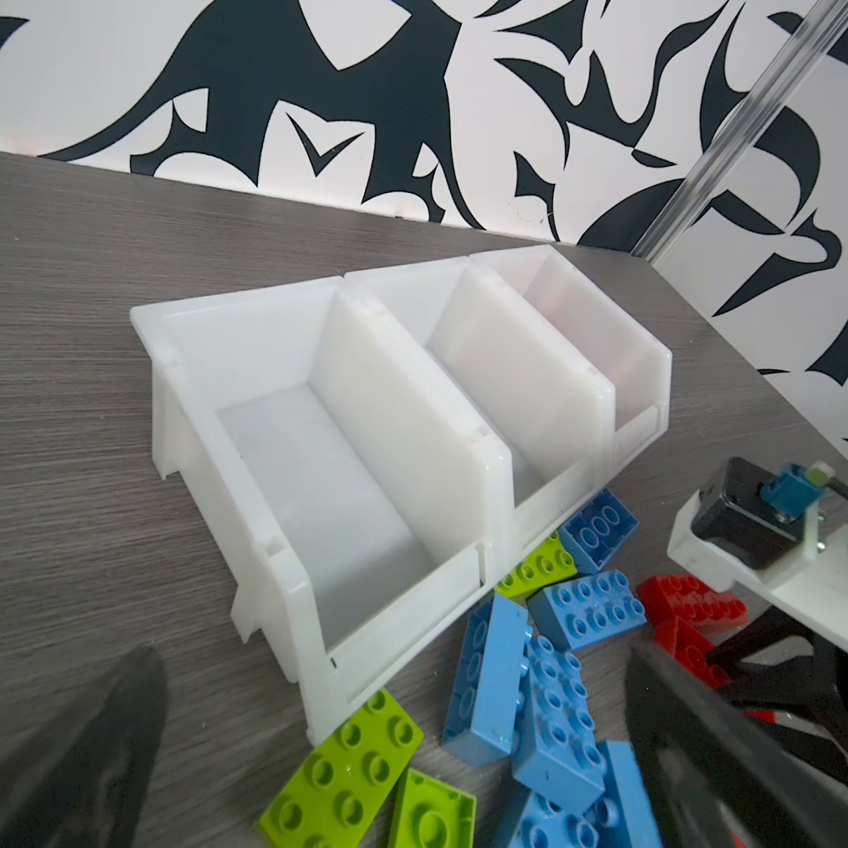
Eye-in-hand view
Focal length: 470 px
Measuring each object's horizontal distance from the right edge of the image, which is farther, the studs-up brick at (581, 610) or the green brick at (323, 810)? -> the green brick
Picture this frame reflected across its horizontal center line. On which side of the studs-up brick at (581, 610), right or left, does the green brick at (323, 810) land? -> left
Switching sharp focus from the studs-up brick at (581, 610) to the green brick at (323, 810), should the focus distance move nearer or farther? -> nearer
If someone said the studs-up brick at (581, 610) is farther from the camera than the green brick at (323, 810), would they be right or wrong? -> right
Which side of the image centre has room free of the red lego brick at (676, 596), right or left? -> left
